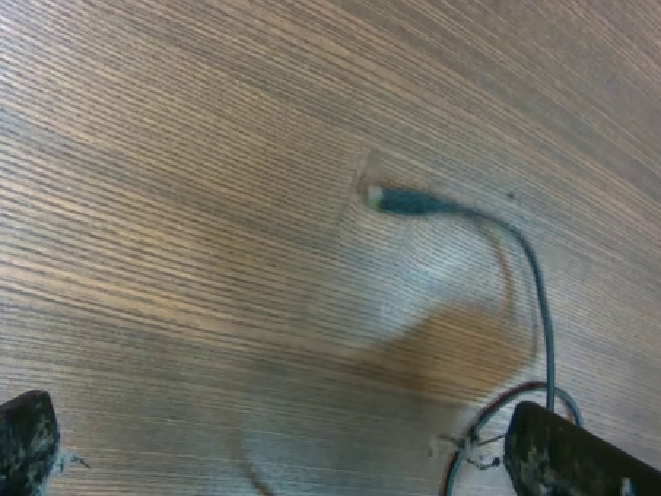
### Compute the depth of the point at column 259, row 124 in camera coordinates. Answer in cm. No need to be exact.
That's 18 cm.

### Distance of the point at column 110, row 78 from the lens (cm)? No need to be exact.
That's 16 cm.

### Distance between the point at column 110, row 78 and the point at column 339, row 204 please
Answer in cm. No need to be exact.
10 cm

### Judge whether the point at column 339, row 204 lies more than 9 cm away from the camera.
Yes.

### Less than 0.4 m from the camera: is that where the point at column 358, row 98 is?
Yes.

